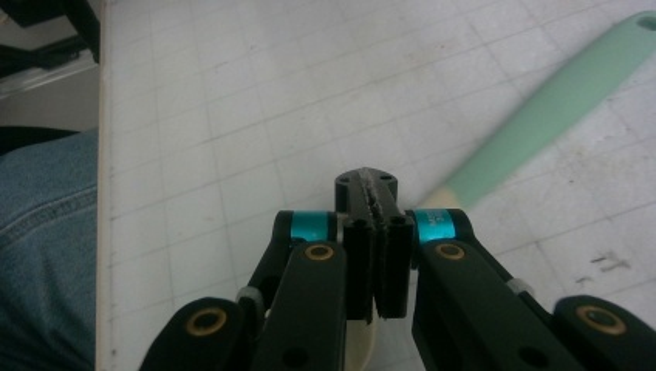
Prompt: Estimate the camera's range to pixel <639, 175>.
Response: 10.7 cm

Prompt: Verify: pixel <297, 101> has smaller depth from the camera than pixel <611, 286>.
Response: No

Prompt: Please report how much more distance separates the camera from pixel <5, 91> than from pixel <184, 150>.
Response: 107.0 cm

